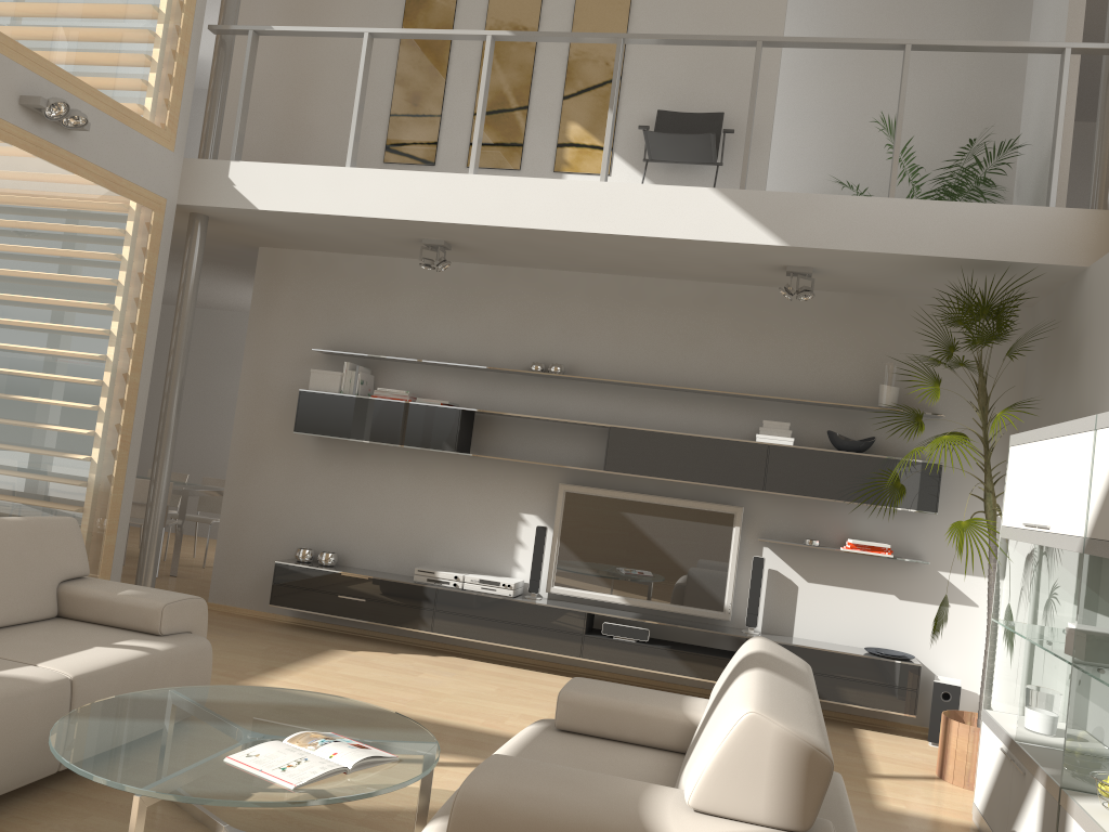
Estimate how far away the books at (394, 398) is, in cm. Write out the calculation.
Edges: (373, 394), (416, 398)
Actual size ≈ 30.1 cm
Size in the image = sqrt((416 - 373)^2 + (398 - 394)^2) = 43 px
Focal length ≈ 960 px
Depth = focal length * actual size / size in the image = 960 * 30.1 / 43 = 672.0 cm
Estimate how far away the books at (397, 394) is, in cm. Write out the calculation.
Edges: (373, 392), (415, 397)
Actual size ≈ 29.8 cm
Size in the image = sqrt((415 - 373)^2 + (397 - 392)^2) = 42 px
Depth = focal length * actual size / size in the image = 960 * 29.8 / 42 = 681.1 cm
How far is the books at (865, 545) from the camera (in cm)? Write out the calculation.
Edges: (845, 543), (891, 548)
Actual size ≈ 28.5 cm
Size in the image = sqrt((891 - 845)^2 + (548 - 543)^2) = 46 px
Depth = focal length * actual size / size in the image = 960 * 28.5 / 46 = 594.8 cm
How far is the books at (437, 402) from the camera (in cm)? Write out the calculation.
Edges: (416, 400), (454, 405)
Actual size ≈ 26.2 cm
Size in the image = sqrt((454 - 416)^2 + (405 - 400)^2) = 38 px
Depth = focal length * actual size / size in the image = 960 * 26.2 / 38 = 661.9 cm
